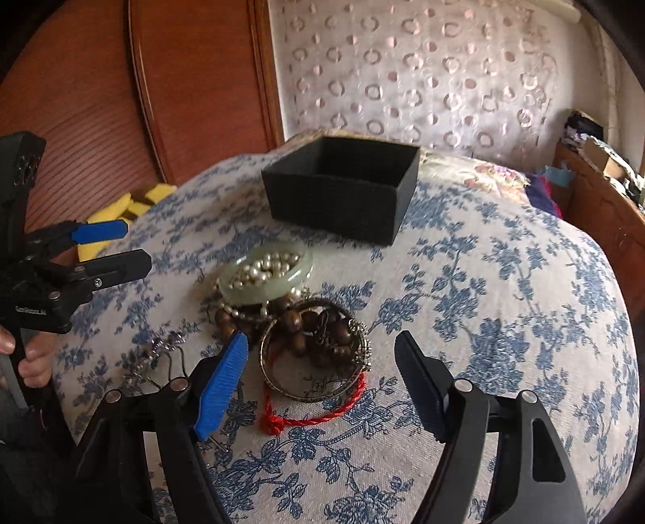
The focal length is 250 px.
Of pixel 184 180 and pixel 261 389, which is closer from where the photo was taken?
pixel 261 389

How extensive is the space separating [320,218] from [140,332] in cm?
19.0

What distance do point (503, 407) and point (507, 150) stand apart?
2212 mm

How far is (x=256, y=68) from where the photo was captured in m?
0.951

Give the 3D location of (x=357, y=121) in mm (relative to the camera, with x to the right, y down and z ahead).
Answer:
(314, -1301, 1844)

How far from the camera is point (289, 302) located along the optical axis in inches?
5.93

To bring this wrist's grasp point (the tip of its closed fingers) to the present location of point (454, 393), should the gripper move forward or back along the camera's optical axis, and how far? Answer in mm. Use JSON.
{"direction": "back", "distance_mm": 59}

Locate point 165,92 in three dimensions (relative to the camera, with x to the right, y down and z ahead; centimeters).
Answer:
(-58.6, -67.6, 61.1)

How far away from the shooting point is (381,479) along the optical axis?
0.295 ft

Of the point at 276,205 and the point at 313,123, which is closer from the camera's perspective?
the point at 276,205

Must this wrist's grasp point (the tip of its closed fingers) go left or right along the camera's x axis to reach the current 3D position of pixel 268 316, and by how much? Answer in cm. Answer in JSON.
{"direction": "left", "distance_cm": 3.4}

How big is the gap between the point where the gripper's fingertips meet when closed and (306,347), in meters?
0.014

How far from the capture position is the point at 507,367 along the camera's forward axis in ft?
0.393

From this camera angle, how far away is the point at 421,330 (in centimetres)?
15.0

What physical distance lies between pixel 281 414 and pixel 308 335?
4.9 cm

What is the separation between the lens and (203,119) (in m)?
0.840

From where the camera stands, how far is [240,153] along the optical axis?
112.6 centimetres

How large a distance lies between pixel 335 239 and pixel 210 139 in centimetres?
103.3

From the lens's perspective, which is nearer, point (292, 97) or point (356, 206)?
point (356, 206)

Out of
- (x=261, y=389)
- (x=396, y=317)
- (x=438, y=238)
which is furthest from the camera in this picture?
(x=438, y=238)

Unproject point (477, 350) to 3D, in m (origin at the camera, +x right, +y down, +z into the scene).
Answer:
(0.102, 0.051, 0.133)

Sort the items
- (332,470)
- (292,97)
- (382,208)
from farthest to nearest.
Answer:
1. (292,97)
2. (382,208)
3. (332,470)

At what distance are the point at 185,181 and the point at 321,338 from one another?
1.020 m

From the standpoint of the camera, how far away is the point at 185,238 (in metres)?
0.251

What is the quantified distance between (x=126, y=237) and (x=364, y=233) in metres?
0.329

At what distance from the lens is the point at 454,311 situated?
15.7 cm

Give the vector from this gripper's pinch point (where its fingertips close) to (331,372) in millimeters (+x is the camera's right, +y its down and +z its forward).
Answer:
(5, 22, 8)
